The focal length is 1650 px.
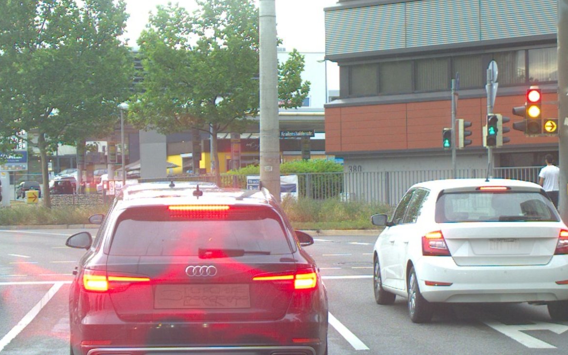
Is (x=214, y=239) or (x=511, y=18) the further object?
(x=511, y=18)

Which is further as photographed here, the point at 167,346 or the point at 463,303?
the point at 463,303

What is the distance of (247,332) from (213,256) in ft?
1.78

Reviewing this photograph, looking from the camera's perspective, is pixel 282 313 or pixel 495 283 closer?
pixel 282 313

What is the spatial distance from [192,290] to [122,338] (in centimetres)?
55

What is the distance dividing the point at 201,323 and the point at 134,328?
43 cm

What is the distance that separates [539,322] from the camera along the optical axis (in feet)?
53.6

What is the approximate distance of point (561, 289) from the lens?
16165 millimetres

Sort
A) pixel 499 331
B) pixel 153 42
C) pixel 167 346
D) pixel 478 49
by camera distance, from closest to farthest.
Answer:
pixel 167 346, pixel 499 331, pixel 153 42, pixel 478 49

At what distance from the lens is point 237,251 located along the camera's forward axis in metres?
10.6

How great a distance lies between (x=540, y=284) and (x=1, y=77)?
44583 millimetres

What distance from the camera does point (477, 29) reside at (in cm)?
6373

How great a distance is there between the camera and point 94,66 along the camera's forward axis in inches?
2310

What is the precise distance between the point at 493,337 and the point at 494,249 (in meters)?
0.89

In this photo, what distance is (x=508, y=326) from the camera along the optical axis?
16.2m

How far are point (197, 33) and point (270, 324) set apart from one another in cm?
4382

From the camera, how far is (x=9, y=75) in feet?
200

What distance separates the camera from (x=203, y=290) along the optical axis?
1062 centimetres

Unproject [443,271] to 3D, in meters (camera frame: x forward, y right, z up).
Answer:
(16.21, 1.56, -0.91)

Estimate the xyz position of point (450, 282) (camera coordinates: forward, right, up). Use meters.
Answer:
(16.15, 1.63, -1.02)

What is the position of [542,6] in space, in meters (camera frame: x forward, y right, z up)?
(61.66, 9.59, 6.29)

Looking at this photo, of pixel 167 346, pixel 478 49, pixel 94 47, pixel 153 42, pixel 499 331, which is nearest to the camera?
pixel 167 346

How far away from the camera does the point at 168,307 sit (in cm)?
1064
